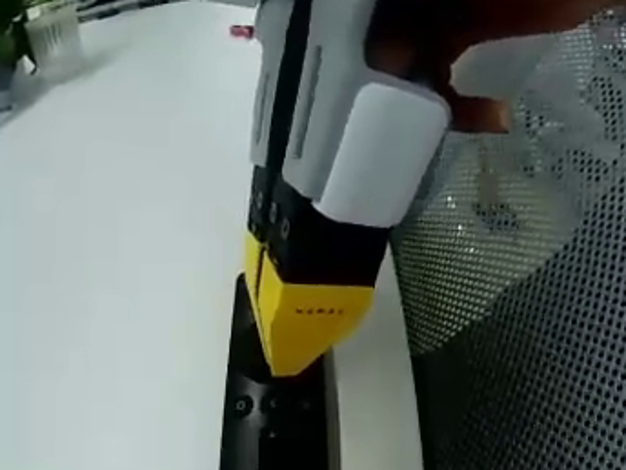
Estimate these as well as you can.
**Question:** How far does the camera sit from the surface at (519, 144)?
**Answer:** around 17.7 centimetres

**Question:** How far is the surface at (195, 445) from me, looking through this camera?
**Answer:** around 12.5 centimetres

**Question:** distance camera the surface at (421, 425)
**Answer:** around 15.3 centimetres

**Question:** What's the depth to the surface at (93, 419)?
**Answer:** around 12.8 centimetres

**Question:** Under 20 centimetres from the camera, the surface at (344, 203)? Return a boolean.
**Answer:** true

